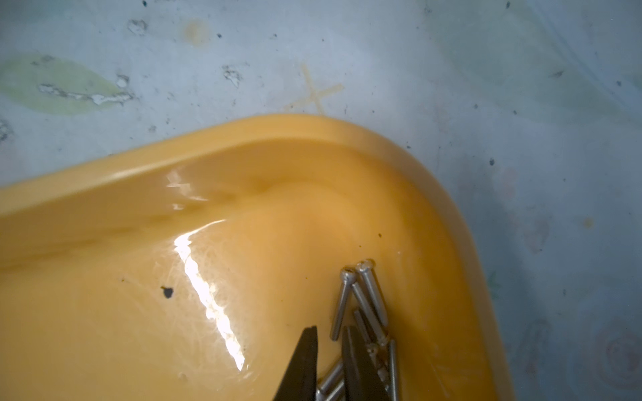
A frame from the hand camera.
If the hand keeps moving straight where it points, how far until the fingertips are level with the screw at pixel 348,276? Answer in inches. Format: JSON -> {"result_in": 1.2}
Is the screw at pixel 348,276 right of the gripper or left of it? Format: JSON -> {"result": "right"}
